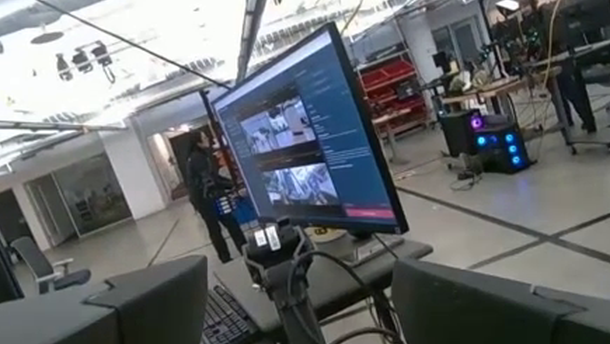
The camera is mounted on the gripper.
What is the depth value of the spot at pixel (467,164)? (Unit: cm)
About 552.9 cm

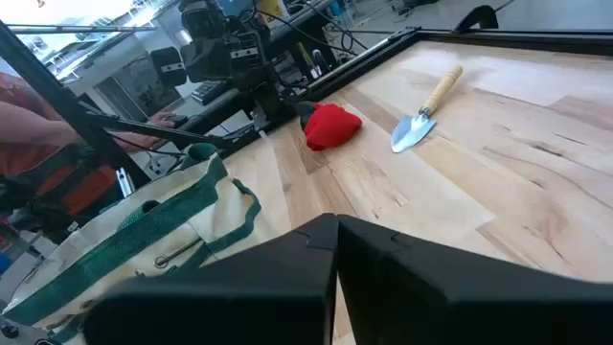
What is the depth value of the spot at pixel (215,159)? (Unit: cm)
About 26.5 cm

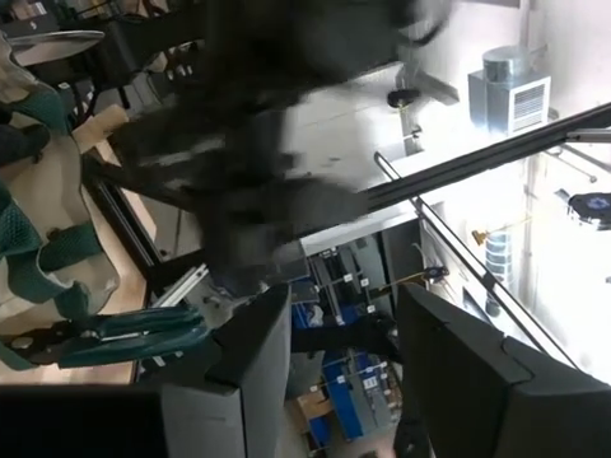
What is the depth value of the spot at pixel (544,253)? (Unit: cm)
About 316.2 cm

